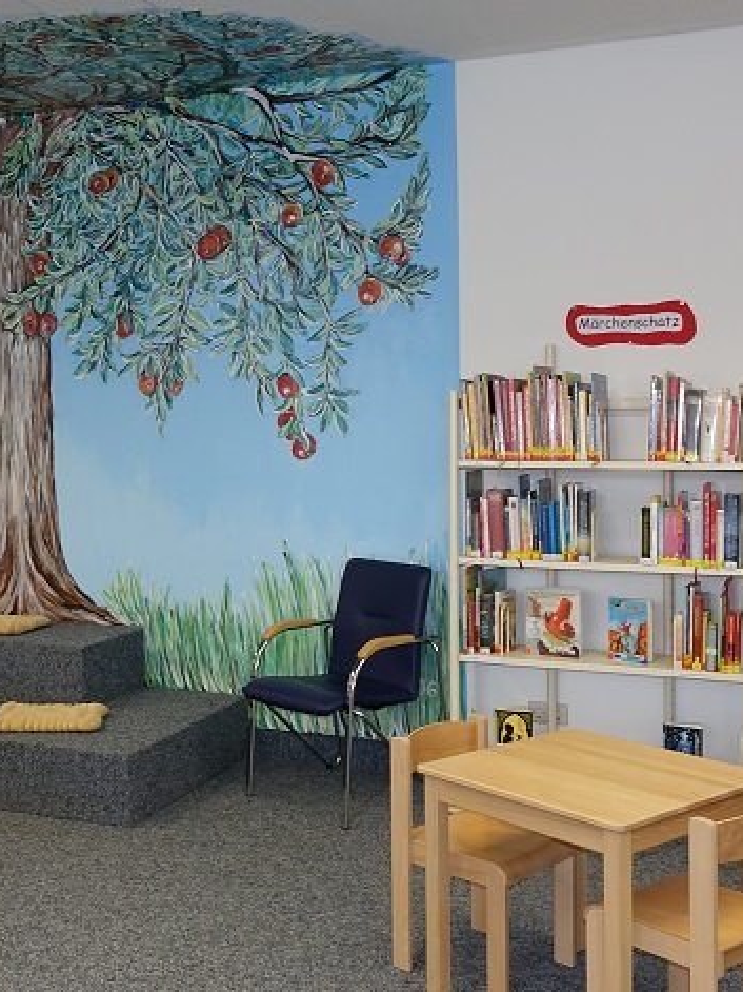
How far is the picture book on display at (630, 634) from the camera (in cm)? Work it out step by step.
Edge pixels: (629, 597), (629, 663)
Actual size ≈ 26.8 cm
Size in the image = 663 - 597 = 66 px
Focal length ≈ 1220 px
Distance from the camera = focal length * actual size / size in the image = 1220 * 26.8 / 66 = 495.4 cm
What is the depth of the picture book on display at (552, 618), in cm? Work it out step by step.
Edge pixels: (552, 588), (552, 656)
Actual size ≈ 28.0 cm
Size in the image = 656 - 588 = 68 px
Distance from the camera = focal length * actual size / size in the image = 1220 * 28.0 / 68 = 502.4 cm
